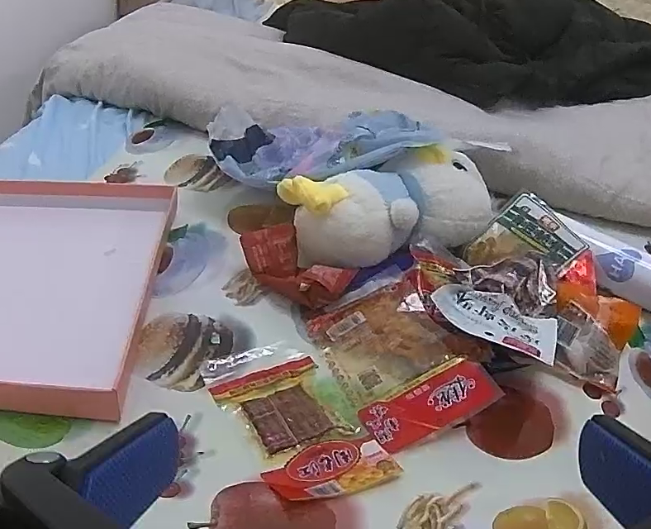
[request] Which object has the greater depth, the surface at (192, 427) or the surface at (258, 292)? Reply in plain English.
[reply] The surface at (258, 292) is the more distant one.
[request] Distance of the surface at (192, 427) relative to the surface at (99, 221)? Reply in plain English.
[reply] About 0.302 metres.
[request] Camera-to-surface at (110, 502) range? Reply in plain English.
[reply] The surface at (110, 502) sits about 0.103 metres away.
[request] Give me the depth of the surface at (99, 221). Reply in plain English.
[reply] Roughly 0.651 metres from the viewpoint.
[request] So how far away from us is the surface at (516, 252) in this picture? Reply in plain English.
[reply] Roughly 0.626 metres from the viewpoint.
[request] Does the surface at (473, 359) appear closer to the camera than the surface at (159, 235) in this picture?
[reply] yes
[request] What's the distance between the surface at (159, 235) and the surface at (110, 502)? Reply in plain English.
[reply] I get 0.506 metres.
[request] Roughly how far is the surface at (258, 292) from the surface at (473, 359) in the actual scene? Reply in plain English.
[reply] approx 0.219 metres
